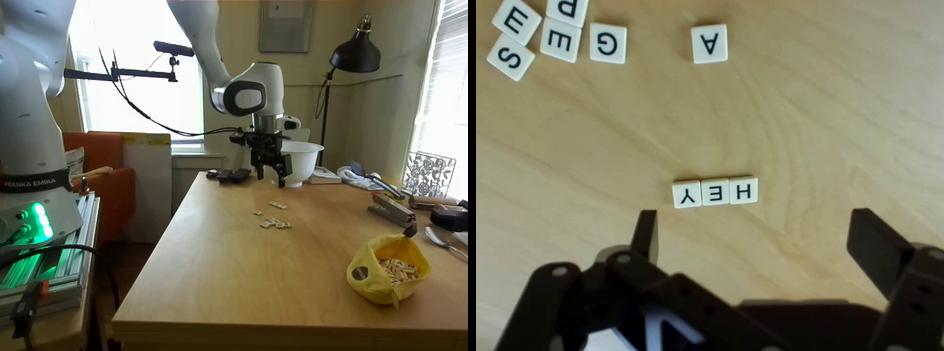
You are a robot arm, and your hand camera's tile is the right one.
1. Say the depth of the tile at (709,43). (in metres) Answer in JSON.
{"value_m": 0.194}
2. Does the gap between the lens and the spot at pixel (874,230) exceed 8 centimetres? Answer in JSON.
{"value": true}
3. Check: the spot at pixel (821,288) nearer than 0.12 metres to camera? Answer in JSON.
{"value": false}
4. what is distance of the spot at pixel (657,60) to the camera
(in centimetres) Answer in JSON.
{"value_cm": 19.9}
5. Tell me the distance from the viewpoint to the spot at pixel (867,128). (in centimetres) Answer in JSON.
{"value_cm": 23.0}
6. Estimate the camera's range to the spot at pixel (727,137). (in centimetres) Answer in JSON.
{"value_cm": 22.5}
